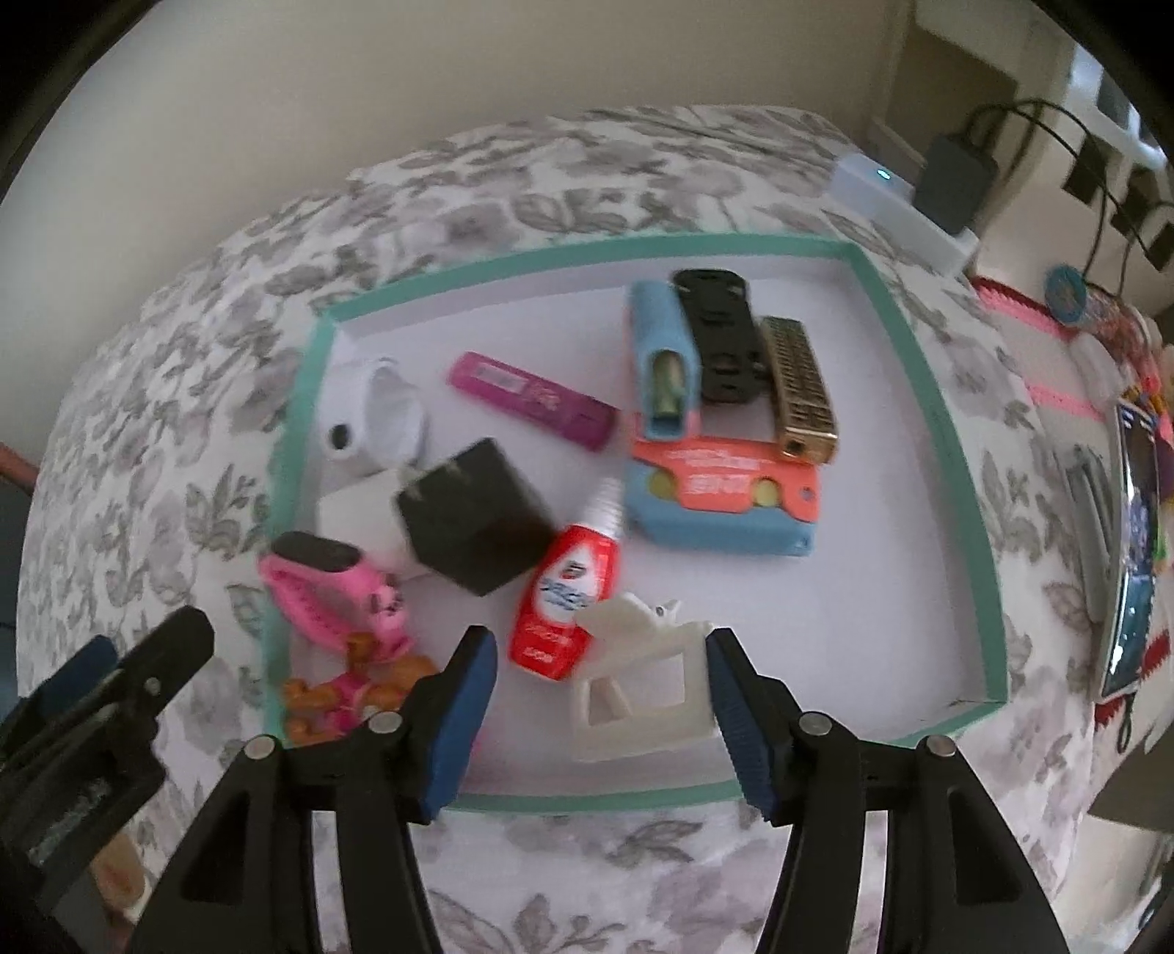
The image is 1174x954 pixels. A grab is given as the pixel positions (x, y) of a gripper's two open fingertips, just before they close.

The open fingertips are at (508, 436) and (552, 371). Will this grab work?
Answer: Yes

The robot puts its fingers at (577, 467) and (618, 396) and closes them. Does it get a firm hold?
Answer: No

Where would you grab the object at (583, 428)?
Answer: [[504, 439], [553, 368]]

